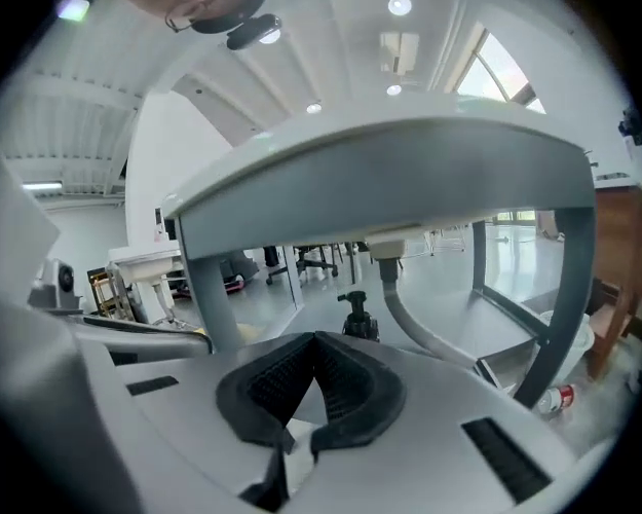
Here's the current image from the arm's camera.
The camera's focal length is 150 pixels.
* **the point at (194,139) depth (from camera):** 1.95 m
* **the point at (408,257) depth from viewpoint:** 1.51 m
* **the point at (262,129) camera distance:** 5.43 m
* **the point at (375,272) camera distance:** 1.22 m
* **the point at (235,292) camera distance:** 1.27 m
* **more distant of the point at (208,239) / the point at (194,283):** the point at (194,283)
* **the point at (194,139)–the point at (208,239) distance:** 3.56 m
